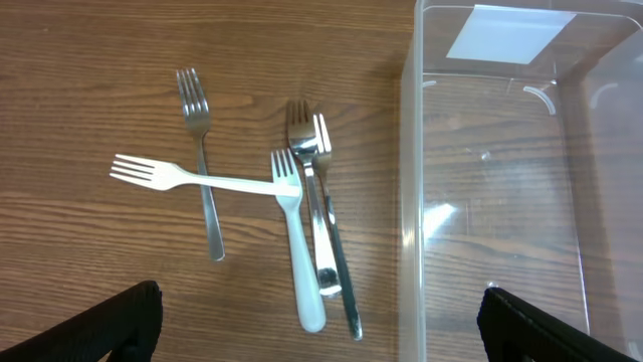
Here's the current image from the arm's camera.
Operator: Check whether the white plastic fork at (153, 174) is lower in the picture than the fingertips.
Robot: no
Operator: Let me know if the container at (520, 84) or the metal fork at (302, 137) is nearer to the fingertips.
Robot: the metal fork
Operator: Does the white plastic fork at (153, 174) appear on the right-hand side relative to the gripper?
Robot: no
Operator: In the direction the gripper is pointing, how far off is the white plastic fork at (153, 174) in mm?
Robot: 207 mm
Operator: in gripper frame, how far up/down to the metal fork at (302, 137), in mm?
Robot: 25 mm down
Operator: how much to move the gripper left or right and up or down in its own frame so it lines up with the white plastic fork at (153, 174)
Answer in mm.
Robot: 159 mm left, 56 mm down
